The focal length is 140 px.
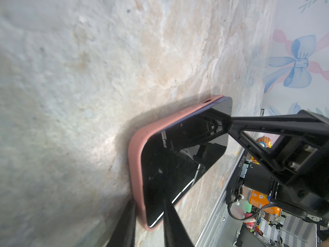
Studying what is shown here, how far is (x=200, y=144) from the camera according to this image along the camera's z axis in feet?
0.434

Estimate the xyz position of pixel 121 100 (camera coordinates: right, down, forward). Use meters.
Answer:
(-0.024, -0.012, 0.074)

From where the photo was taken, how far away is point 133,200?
0.088m

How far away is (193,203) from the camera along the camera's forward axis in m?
0.185

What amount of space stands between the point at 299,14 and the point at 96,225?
0.656m

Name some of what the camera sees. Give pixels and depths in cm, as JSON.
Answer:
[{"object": "pink case", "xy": [137, 154], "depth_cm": 7.6}]

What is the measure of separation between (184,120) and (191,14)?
7.8 cm

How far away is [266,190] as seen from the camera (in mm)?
350

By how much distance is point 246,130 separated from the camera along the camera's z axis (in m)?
0.171

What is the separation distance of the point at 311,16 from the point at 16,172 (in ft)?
2.184

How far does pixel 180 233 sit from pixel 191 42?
123 millimetres

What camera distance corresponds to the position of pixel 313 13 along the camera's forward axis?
432 millimetres

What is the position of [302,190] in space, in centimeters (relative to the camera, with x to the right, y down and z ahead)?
(13.4, 6.1, 15.0)

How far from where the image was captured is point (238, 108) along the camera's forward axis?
0.281 metres

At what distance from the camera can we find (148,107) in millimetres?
91

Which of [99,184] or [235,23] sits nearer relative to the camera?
[99,184]

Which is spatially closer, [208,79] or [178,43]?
[178,43]

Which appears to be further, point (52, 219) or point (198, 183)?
point (198, 183)
